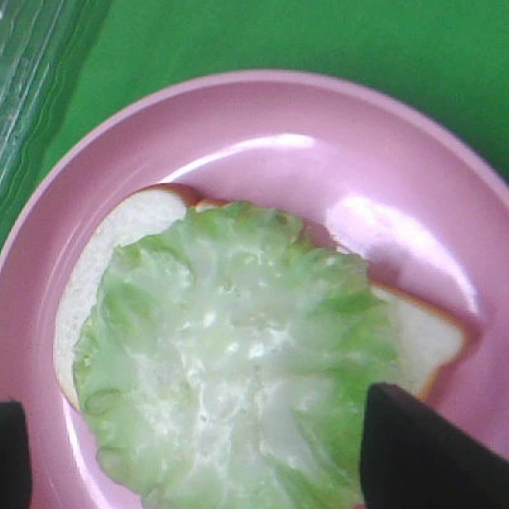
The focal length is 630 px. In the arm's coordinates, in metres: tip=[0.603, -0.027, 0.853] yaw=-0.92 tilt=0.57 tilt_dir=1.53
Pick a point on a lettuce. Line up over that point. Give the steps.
Lettuce: at (239, 370)
Going straight down, the gripper lands at: (305, 369)
Gap right in the image ≈ -0.023 m
Gap up in the image ≈ -0.002 m
Image right, in the arm's axes = (cos(yaw), sin(yaw)) = (cos(-0.92), sin(-0.92)) = (0.606, -0.796)
Image up, in the arm's axes = (-sin(yaw), cos(yaw)) = (0.796, 0.606)
Move = gap right × image right + gap up × image up = -0.023 × (0.606, -0.796) + (-0.002) × (0.796, 0.606) = (-0.016, 0.017) m
Target = tip + move = (0.603, -0.027) + (-0.016, 0.017) = (0.587, -0.010) m
Distance to move = √((-0.016)² + 0.017²) = 0.023 m
Already lined up (within 0.02 m)? 0.023 ≥ 0.02, so no
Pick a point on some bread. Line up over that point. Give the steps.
Bread: at (409, 334)
Going straight down, the gripper lands at: (305, 369)
Gap right in the image ≈ 0.031 m
Gap up in the image ≈ 0.013 m
Image right, in the arm's axes = (cos(yaw), sin(yaw)) = (cos(-0.92), sin(-0.92)) = (0.606, -0.796)
Image up, in the arm's axes = (-sin(yaw), cos(yaw)) = (0.796, 0.606)
Move = gap right × image right + gap up × image up = 0.031 × (0.606, -0.796) + 0.013 × (0.796, 0.606) = (0.029, -0.017) m
Target = tip + move = (0.603, -0.027) + (0.029, -0.017) = (0.632, -0.044) m
Distance to move = √(0.029² + (-0.017)²) = 0.034 m
Already lined up (within 0.02 m)? 0.034 ≥ 0.02, so no
